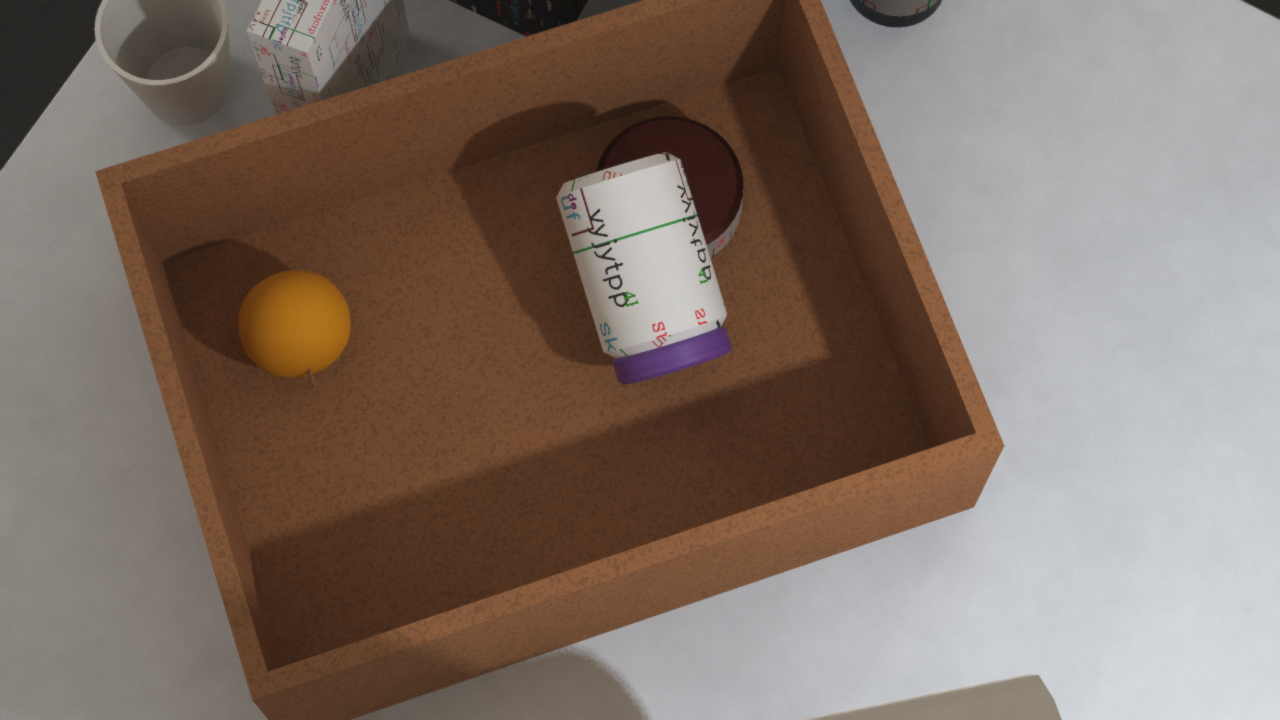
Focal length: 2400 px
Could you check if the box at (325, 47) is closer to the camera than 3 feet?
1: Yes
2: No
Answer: 2
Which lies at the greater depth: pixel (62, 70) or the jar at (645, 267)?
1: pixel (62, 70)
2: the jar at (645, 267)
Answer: 1
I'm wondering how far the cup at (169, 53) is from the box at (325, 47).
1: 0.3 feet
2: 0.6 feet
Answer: 2
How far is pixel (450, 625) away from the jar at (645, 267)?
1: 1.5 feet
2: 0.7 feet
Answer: 2
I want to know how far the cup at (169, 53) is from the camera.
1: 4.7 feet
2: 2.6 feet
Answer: 1
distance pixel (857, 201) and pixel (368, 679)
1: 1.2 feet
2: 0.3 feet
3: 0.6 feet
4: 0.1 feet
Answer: 1
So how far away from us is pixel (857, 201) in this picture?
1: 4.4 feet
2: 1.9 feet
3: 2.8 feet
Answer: 1
